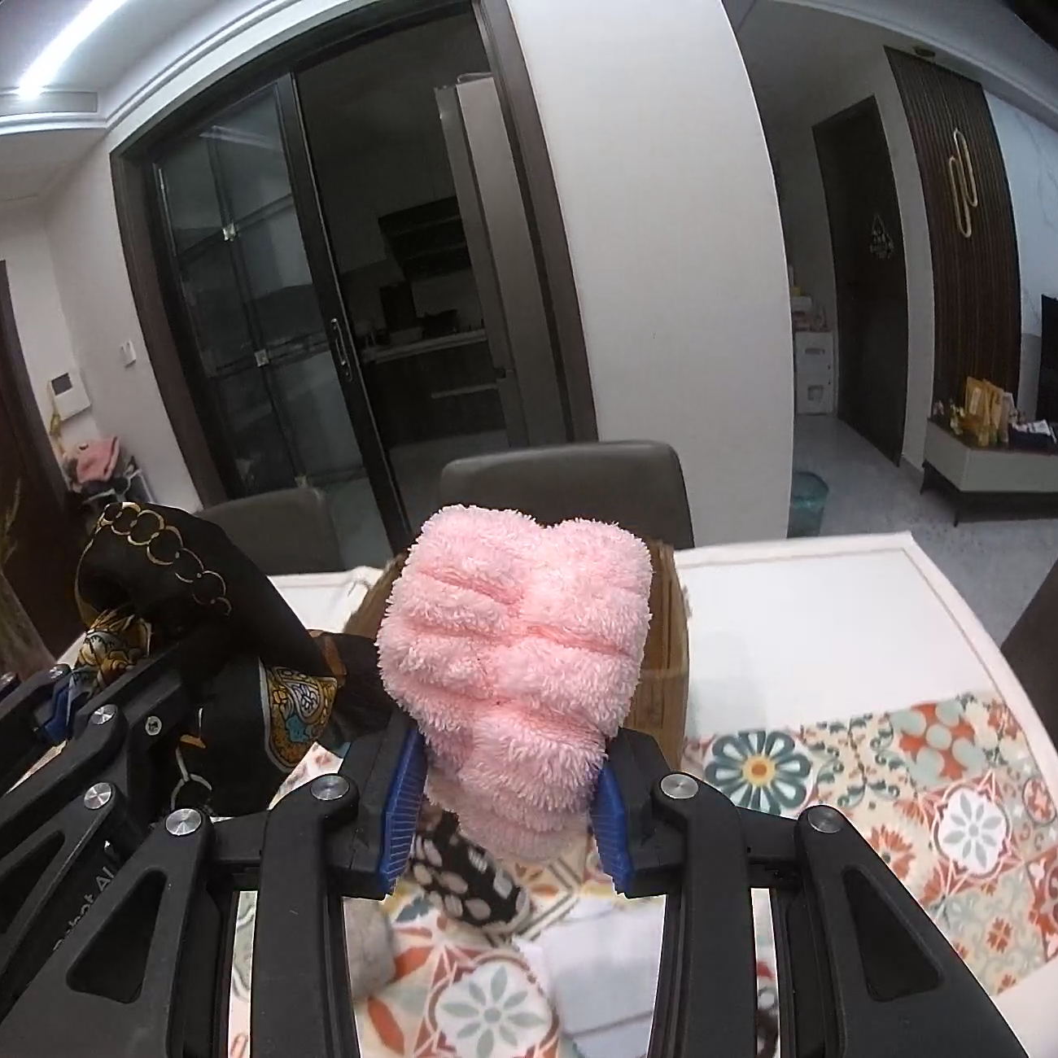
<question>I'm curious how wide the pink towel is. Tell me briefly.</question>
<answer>0.051 m</answer>
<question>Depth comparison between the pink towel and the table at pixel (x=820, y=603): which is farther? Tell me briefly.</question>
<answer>The table is the more distant one.</answer>
